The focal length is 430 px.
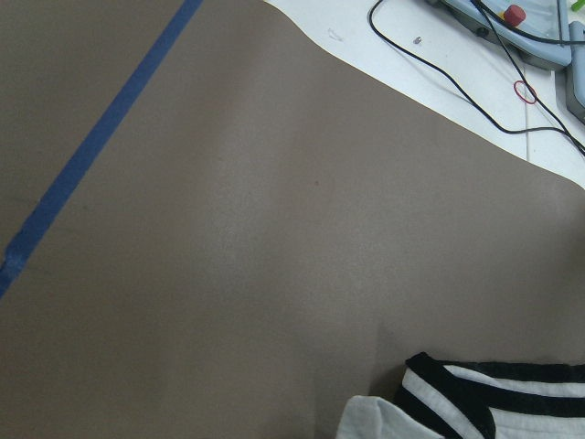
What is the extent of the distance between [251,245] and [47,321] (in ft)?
0.33

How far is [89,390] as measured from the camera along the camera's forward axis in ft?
0.58

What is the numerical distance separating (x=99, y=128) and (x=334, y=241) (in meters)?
0.14

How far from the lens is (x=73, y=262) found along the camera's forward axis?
0.20m

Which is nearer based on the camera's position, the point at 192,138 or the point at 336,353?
the point at 336,353

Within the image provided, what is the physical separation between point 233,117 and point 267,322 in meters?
0.13

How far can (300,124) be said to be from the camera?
28.2 cm

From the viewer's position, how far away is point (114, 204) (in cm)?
21.3

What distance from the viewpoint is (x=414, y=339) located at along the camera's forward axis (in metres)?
0.25

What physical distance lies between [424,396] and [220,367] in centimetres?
10.7

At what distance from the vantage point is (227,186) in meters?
0.24

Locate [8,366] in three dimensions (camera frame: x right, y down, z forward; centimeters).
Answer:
(-11.4, 5.8, 16.9)

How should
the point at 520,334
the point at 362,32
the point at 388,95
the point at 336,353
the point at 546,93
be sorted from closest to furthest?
the point at 336,353
the point at 520,334
the point at 388,95
the point at 362,32
the point at 546,93

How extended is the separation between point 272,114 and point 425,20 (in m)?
0.43

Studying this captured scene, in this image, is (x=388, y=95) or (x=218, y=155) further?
(x=388, y=95)

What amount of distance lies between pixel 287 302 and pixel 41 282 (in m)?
0.12

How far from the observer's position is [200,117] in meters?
0.26

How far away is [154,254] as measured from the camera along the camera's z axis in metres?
0.21

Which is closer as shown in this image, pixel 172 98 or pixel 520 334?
pixel 172 98

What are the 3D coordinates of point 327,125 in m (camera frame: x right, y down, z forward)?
(0.024, -0.066, 0.292)

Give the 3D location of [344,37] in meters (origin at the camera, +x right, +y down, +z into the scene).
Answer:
(0.062, -0.224, 0.517)

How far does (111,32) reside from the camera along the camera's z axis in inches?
10.10

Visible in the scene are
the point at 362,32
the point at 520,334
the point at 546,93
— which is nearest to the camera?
the point at 520,334
